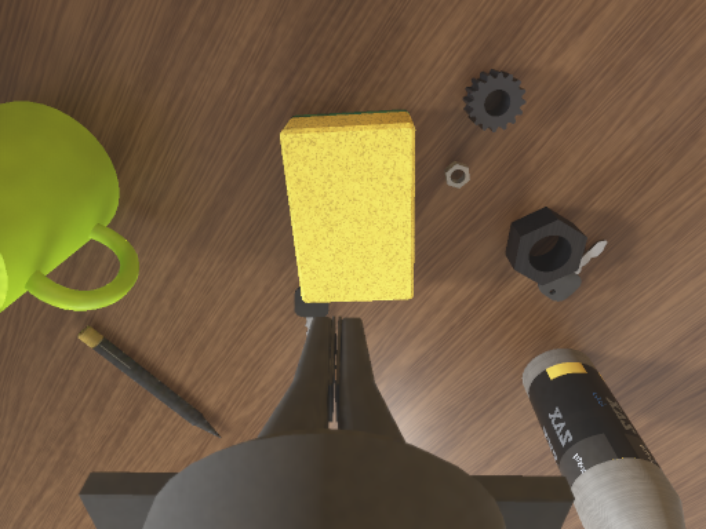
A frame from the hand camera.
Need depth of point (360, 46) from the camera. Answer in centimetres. About 23.0 centimetres.
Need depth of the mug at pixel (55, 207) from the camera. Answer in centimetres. About 21.6 centimetres.
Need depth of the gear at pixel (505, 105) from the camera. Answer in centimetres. About 23.3 centimetres.
